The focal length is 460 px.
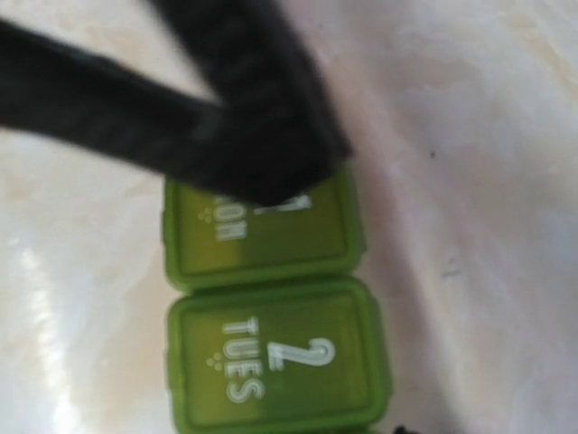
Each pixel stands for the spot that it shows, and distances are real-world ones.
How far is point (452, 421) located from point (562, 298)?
47 millimetres

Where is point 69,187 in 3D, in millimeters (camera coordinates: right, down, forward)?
(-67, -9, 136)

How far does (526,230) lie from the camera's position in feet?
0.409

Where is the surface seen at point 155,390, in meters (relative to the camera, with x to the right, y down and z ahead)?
(-0.033, 0.045, 0.113)

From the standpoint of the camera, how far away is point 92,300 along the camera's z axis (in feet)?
0.402

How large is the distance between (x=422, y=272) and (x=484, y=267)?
18 millimetres

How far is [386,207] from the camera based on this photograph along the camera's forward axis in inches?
5.08

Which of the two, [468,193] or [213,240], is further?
[468,193]

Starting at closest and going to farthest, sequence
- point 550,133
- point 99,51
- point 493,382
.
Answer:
point 493,382
point 550,133
point 99,51

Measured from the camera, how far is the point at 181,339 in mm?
83

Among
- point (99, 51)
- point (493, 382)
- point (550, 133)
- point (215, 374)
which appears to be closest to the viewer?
point (215, 374)

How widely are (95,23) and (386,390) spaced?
0.163 meters

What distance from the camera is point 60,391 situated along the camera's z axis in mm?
113

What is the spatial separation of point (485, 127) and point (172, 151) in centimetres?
11.5

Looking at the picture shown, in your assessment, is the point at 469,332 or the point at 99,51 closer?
the point at 469,332

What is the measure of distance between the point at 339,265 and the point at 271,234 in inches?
0.57

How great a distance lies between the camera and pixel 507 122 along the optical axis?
138 millimetres

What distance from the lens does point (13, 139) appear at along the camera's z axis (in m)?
0.144

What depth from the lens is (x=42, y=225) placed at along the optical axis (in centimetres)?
13.2

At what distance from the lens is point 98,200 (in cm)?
13.4

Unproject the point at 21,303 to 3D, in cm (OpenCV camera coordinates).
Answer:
(-7.7, 2.5, 12.3)

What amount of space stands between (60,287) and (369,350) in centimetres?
9.1

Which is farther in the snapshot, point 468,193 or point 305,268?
point 468,193
